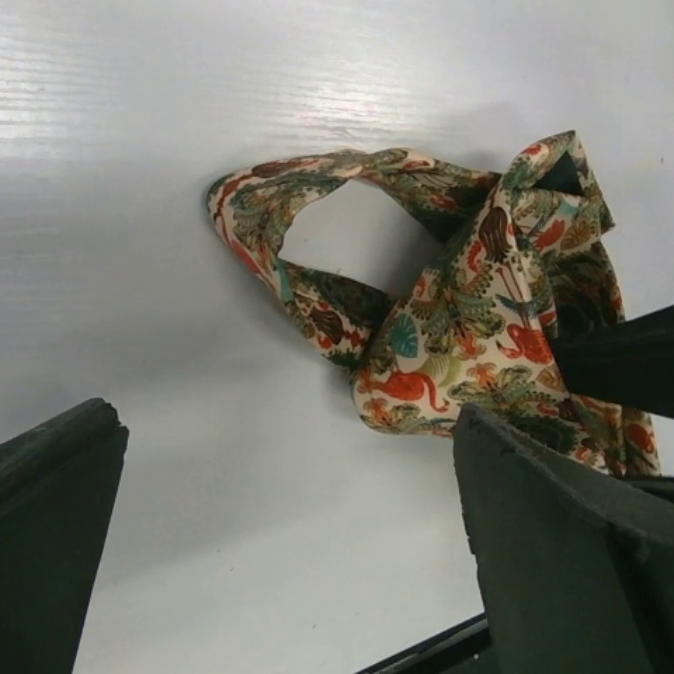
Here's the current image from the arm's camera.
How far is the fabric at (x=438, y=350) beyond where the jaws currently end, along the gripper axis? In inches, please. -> 1.9 inches
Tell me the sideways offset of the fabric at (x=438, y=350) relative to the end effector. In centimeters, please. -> right: 5.0 centimeters
